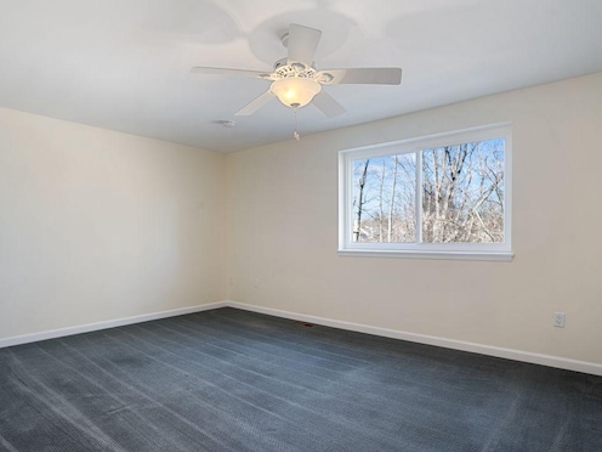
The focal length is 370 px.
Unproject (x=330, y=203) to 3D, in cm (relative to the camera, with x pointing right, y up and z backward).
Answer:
(36, 27, -448)

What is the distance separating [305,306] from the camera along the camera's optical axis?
4.71 m

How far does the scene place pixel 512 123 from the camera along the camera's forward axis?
3.27 meters

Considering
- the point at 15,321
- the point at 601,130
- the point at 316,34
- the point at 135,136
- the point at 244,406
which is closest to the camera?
the point at 316,34

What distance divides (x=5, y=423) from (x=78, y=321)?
2.15 meters

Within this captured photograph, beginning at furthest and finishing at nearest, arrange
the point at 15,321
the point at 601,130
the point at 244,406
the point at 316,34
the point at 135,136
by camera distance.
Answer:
the point at 135,136, the point at 15,321, the point at 601,130, the point at 244,406, the point at 316,34

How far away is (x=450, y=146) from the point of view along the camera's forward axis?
3.75 m

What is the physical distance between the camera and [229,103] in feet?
11.5

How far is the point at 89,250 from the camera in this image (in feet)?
13.8

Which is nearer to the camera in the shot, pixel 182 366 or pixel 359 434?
pixel 359 434

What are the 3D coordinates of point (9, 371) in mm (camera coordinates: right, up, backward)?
(-2370, -1178, -2924)

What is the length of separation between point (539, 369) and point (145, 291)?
4.33 m

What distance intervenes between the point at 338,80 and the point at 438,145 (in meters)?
1.98

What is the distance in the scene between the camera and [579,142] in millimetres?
2954

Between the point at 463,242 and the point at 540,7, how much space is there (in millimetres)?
2109

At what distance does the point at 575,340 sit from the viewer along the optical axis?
2.95 meters

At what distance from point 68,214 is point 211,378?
2.63 m

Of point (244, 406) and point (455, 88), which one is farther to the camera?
point (455, 88)

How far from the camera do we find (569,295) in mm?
2974

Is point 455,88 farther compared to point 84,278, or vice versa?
point 84,278

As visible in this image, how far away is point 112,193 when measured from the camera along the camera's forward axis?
4.43 metres

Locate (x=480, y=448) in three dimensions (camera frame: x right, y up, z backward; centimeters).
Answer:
(92, -115, -189)

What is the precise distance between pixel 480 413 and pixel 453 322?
1.35 metres
